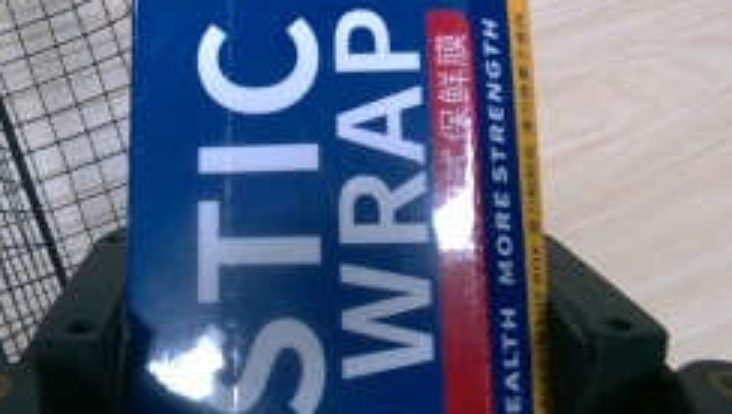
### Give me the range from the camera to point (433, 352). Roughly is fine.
7cm

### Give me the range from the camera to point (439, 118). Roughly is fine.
8cm

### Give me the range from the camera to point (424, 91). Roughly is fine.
8cm

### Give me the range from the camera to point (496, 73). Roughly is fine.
8cm

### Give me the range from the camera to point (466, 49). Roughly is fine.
8cm

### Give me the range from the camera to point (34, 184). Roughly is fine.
28cm

